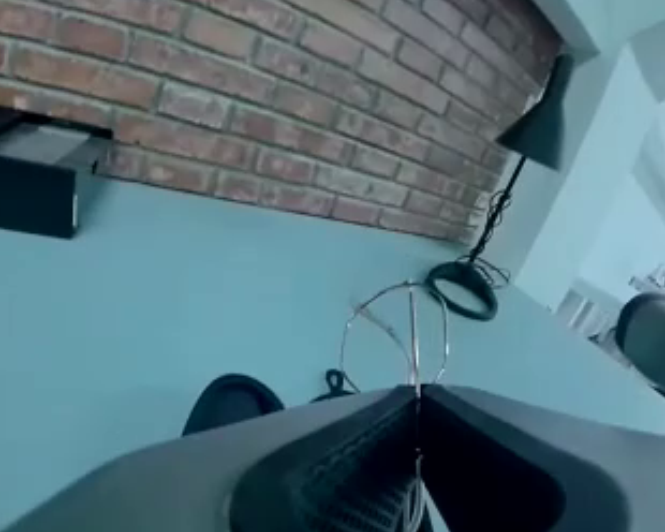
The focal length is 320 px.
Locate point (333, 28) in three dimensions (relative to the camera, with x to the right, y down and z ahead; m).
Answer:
(-0.018, -0.406, 0.484)

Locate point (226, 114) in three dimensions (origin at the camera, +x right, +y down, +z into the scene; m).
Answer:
(-0.184, -0.243, 0.512)

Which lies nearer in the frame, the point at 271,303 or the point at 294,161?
the point at 271,303

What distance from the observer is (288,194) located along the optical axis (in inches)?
24.76

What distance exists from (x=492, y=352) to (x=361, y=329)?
202 millimetres

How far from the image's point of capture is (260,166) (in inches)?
22.85

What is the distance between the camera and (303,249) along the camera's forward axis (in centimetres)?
53.4

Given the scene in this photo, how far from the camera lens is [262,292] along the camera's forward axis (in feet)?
1.318

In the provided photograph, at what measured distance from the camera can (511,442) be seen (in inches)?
2.56

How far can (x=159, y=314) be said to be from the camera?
1.030 feet

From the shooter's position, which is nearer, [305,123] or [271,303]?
[271,303]

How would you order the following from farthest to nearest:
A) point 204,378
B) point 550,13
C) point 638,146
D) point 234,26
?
point 638,146 > point 550,13 > point 234,26 > point 204,378

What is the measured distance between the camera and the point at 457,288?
22.95 inches

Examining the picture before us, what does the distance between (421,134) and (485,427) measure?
27.21 inches

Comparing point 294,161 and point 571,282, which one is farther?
point 571,282

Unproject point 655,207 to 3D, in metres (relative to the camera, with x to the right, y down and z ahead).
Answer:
(2.355, -0.400, 1.604)

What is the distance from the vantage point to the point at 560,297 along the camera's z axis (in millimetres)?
957

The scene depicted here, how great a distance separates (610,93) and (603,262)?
1.592 metres

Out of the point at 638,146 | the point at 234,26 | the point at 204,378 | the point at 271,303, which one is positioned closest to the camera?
the point at 204,378

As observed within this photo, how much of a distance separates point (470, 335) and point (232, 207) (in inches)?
17.76

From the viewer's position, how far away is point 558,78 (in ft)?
1.397

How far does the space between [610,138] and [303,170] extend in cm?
83.2

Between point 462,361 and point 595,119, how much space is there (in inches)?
27.98
